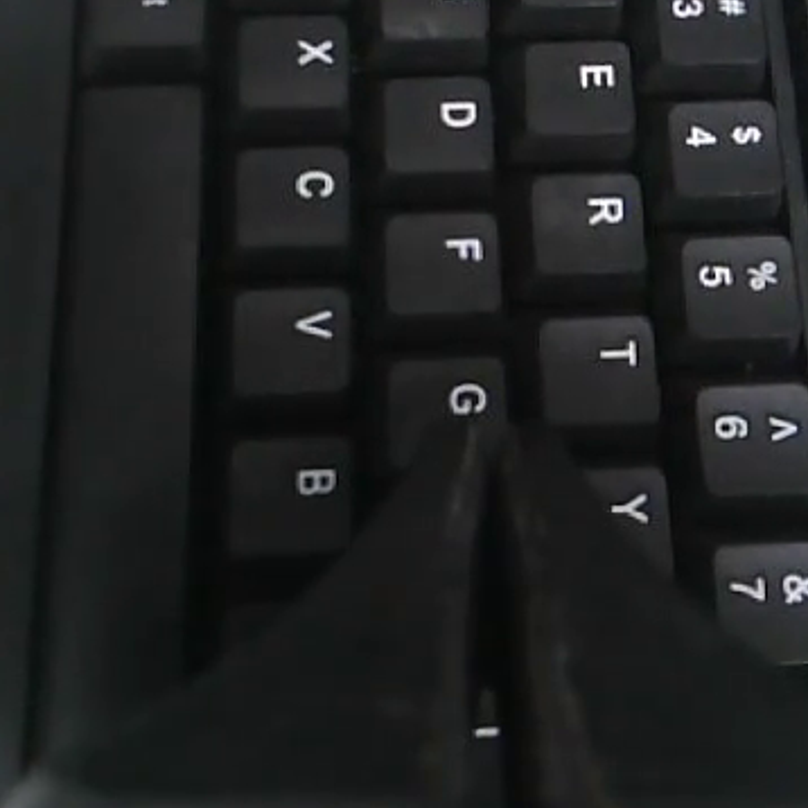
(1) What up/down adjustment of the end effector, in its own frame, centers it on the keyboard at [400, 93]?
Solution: 0.041 m up
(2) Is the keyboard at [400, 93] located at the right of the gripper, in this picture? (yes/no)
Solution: No
